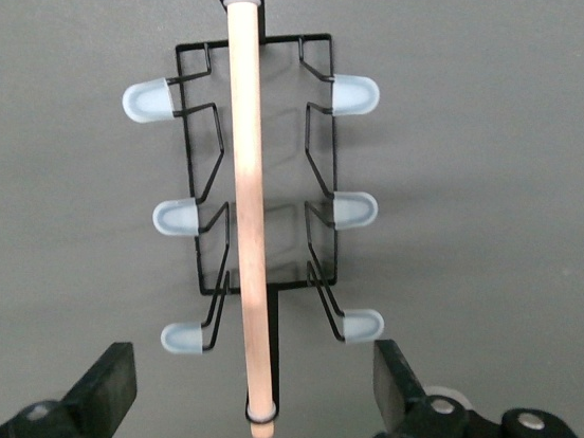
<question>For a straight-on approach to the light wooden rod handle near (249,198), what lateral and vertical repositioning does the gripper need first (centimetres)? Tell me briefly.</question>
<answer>0.6 cm left and 6.6 cm up, then it's aligned.</answer>
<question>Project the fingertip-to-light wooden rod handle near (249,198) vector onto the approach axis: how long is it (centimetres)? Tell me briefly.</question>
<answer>Approximately 4.3 cm.</answer>
